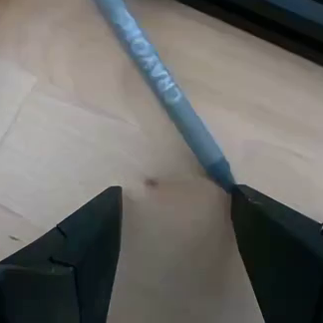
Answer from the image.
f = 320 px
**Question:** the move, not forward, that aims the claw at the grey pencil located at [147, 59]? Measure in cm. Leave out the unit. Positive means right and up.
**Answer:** (-0.9, 4.5)

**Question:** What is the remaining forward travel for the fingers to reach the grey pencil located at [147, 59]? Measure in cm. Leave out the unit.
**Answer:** 2.8

